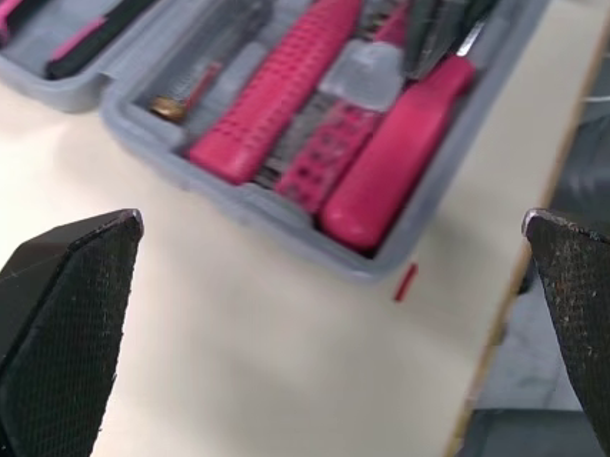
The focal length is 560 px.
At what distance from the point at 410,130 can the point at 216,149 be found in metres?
0.072

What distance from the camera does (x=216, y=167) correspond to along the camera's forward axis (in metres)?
0.195

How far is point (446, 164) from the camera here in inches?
8.18

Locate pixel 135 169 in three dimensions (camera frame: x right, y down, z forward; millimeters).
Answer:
(-65, -23, 213)

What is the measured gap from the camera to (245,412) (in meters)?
0.183

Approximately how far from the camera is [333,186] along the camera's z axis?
0.664ft

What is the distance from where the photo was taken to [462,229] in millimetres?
218

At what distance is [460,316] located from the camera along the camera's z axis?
0.205m

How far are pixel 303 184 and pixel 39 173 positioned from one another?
10.1 cm

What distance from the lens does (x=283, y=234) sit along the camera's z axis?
18.7 centimetres

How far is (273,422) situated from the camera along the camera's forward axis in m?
0.183

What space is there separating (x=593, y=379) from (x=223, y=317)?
13.0 centimetres

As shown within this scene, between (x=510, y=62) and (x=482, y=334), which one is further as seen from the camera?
(x=510, y=62)

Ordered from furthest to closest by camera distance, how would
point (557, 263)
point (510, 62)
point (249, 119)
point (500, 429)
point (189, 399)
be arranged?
1. point (500, 429)
2. point (510, 62)
3. point (249, 119)
4. point (189, 399)
5. point (557, 263)

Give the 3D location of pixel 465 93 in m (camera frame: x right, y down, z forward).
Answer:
(0.064, -0.054, 0.223)

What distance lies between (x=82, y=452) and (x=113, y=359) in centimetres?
1.6

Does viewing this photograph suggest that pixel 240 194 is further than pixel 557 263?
Yes

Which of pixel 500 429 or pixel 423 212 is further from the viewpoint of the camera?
pixel 500 429

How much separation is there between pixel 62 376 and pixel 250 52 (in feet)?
0.597

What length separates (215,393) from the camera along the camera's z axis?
184 mm

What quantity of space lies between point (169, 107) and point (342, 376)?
0.114m

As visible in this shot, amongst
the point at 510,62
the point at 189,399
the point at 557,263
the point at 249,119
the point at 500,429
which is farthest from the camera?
the point at 500,429

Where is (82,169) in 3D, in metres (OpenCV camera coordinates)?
(-0.085, -0.023, 0.210)
